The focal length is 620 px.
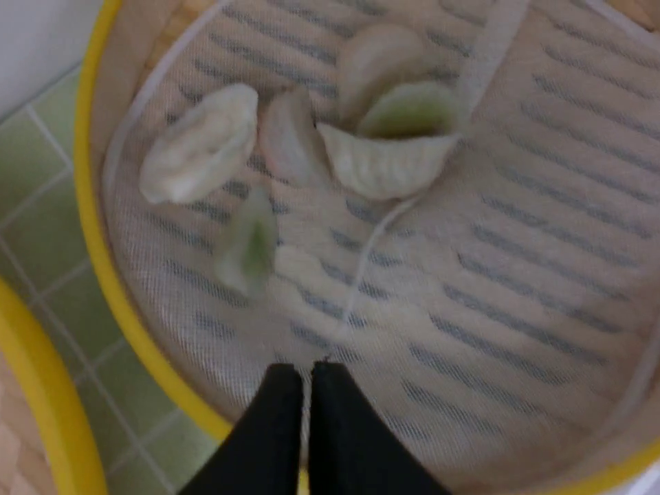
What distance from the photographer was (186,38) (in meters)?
0.27

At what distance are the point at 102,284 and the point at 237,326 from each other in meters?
0.05

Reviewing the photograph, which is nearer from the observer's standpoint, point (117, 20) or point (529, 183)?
point (117, 20)

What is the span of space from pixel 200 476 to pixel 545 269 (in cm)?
20.8

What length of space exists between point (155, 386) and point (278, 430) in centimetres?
19.8

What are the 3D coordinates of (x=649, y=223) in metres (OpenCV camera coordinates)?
(0.126, -0.010, 0.256)

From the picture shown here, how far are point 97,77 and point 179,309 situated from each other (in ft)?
0.30

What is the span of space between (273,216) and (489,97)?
104 mm

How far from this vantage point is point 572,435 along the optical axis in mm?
229

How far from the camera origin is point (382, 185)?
0.832ft

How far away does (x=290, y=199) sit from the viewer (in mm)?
258

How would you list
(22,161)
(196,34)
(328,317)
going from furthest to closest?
1. (22,161)
2. (196,34)
3. (328,317)

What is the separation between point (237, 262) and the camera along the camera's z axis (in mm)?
241

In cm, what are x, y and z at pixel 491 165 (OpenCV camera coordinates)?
(6.7, -3.4, 26.4)

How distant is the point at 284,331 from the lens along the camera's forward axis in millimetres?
238

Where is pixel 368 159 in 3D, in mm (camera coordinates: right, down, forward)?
(15, -35, 248)

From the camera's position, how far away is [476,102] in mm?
267

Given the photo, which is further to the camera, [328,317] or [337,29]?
[337,29]

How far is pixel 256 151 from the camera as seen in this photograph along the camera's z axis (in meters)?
0.25

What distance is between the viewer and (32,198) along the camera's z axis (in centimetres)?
28.7

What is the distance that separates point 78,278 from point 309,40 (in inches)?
5.88

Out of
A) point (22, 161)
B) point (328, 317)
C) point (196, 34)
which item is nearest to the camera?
point (328, 317)

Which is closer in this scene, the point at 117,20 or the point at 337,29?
the point at 117,20
